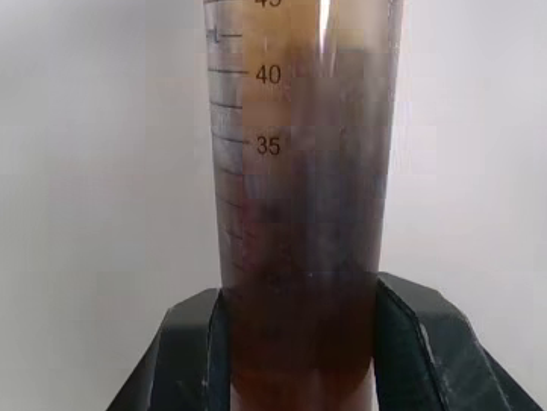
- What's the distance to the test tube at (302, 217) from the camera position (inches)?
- About 3.3 inches.
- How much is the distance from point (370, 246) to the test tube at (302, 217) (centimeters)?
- About 1.2 centimeters.
